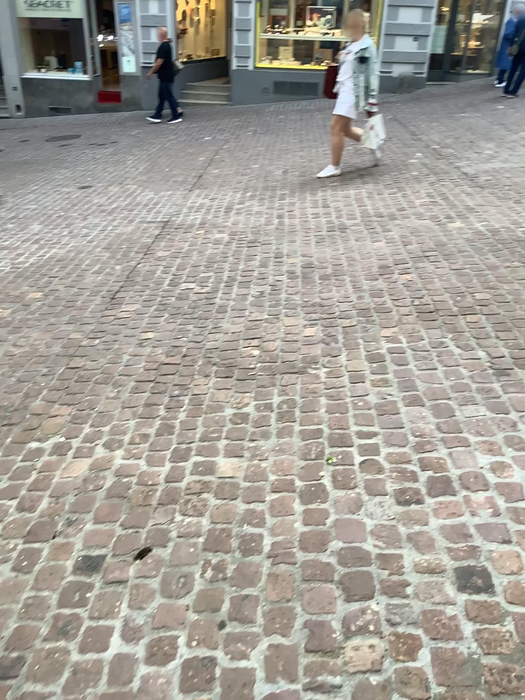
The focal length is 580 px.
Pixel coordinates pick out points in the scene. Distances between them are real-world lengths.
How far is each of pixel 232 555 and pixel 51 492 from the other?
79 cm

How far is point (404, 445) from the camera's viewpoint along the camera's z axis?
2229 mm

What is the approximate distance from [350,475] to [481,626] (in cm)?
69

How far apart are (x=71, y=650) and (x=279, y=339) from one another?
1873mm

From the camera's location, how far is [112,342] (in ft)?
10.8

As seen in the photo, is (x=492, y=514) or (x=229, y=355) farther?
(x=229, y=355)

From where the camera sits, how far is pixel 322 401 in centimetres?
256

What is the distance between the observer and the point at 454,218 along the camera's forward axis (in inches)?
187

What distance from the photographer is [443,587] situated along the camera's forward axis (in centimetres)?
164

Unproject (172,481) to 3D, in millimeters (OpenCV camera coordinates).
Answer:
(-335, 522, 2186)

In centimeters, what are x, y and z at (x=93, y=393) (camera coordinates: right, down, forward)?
(-82, 25, 282)

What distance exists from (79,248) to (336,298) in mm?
2469

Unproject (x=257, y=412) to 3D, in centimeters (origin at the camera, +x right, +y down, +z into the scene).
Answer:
(-2, 31, 254)

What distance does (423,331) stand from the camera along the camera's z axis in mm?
3055

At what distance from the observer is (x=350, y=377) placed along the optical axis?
8.90 feet

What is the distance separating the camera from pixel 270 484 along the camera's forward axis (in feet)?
6.96

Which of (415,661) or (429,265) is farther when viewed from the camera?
(429,265)

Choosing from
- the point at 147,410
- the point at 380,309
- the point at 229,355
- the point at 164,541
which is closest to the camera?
the point at 164,541

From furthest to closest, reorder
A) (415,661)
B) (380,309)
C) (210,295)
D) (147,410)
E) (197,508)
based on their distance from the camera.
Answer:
(210,295) → (380,309) → (147,410) → (197,508) → (415,661)

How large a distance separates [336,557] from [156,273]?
292 cm

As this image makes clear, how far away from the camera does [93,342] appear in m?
3.33

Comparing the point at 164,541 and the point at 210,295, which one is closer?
the point at 164,541

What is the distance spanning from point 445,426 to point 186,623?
1.24 metres
